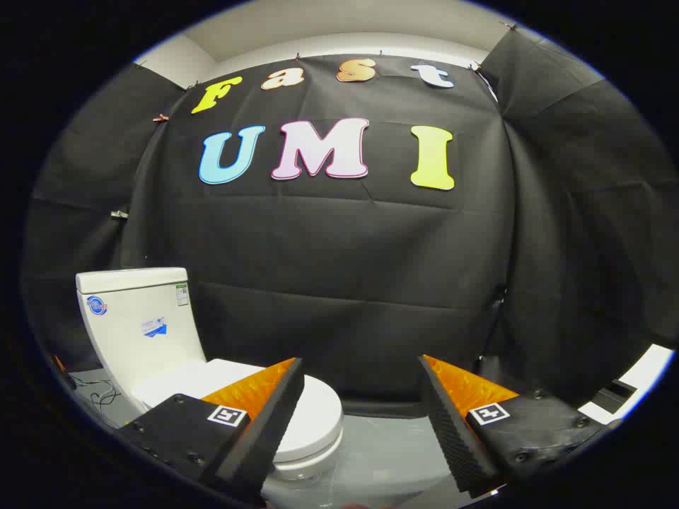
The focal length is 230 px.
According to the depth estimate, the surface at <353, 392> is 700 mm from the camera.
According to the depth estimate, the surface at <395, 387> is 680 mm from the camera.
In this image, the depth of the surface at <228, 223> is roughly 819 mm.
